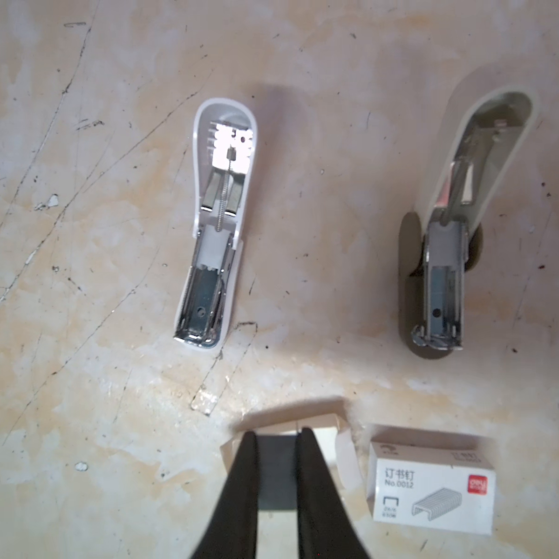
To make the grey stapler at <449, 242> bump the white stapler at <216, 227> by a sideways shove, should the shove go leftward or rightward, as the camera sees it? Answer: Leftward
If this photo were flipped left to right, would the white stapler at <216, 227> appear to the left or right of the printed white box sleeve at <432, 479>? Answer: Right
